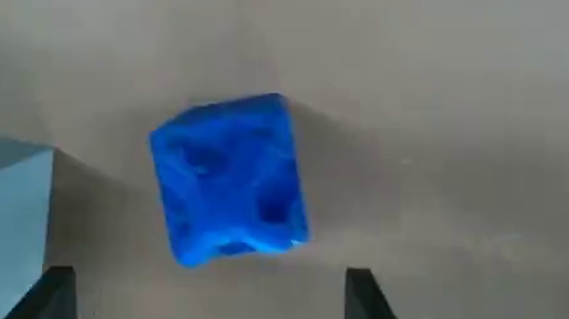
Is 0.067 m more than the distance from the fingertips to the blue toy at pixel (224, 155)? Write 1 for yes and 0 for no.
1

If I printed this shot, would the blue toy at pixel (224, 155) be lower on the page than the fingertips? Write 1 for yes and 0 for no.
0

